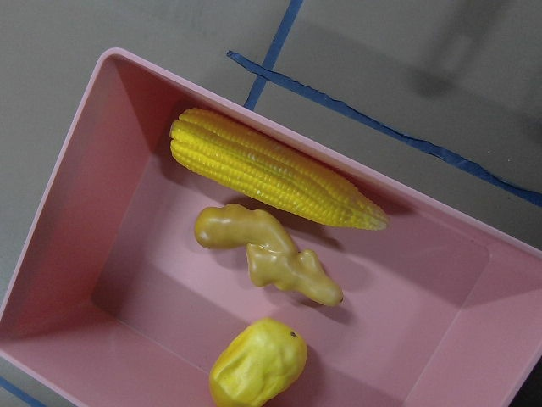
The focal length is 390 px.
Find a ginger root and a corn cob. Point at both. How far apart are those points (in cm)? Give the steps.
Ginger root: pixel (267, 255), depth: about 32.3 cm
Corn cob: pixel (271, 170), depth: about 30.0 cm
Offset across the image: about 6.8 cm
Depth offset = 32.3 - 30.0 = 2.3 cm
Distance = sqrt(offset across the image^2 + depth offset^2) = sqrt(6.8^2 + 2.3^2) = 7.2 cm
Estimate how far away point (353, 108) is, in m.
0.33
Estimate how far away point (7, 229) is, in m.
0.40
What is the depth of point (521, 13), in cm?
29.9
